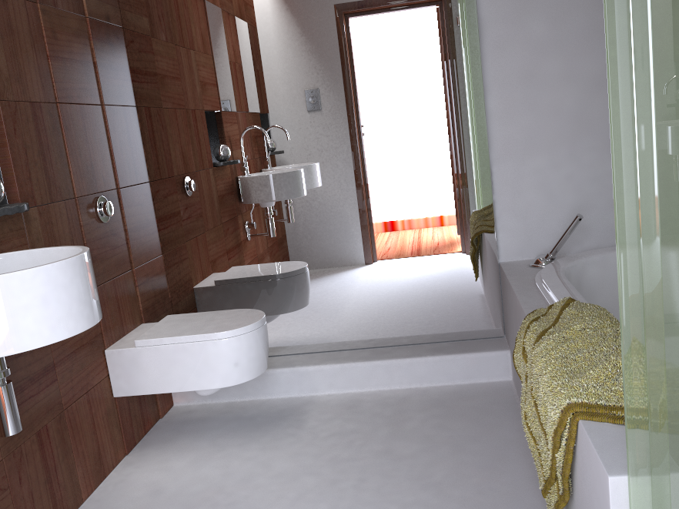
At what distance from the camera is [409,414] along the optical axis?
8.37 feet

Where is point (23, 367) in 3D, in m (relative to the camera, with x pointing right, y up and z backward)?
(-0.90, -0.32, -1.98)

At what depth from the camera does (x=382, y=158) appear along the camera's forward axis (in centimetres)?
280

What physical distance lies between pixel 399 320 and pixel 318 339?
14.5 inches

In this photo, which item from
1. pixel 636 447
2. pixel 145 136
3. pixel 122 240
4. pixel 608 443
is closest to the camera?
pixel 636 447

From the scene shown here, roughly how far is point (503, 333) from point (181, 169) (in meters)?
1.54

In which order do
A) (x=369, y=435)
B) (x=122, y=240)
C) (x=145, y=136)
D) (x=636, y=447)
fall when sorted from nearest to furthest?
1. (x=636, y=447)
2. (x=369, y=435)
3. (x=122, y=240)
4. (x=145, y=136)

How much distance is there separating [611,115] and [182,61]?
2194 mm

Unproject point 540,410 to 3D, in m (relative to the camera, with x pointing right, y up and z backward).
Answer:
(0.48, -0.37, -1.63)

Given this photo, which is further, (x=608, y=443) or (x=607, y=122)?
(x=607, y=122)

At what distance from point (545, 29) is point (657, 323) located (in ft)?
6.48

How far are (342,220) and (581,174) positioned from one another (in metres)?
1.00

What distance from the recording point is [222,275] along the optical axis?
9.81 ft

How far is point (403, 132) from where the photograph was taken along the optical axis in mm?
2776

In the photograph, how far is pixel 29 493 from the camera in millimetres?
1948

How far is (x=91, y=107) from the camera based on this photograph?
2519 millimetres

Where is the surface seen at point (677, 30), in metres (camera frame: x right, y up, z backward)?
(0.40, 0.26, -0.79)

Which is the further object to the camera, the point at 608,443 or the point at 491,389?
the point at 491,389

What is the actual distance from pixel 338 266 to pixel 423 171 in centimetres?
54

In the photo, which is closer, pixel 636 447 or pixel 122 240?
pixel 636 447

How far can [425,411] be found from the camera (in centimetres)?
256

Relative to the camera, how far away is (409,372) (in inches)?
110

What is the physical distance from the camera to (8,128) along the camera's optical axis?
2.02 metres
